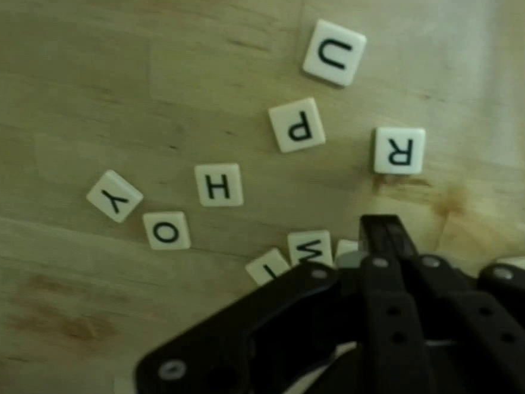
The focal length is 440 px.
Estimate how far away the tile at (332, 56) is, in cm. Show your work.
Physical size ≈ 1.9 cm
Endpoints: (324, 79), (343, 27)
Apparent size = √((343 - 324)² + (79 - 27)²) = 55 px
Depth = focal length × physical size / apparent size = 440 × 1.9 / 55 = 15.2 cm
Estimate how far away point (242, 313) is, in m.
0.103
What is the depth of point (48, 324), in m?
0.236
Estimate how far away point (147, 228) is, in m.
0.198
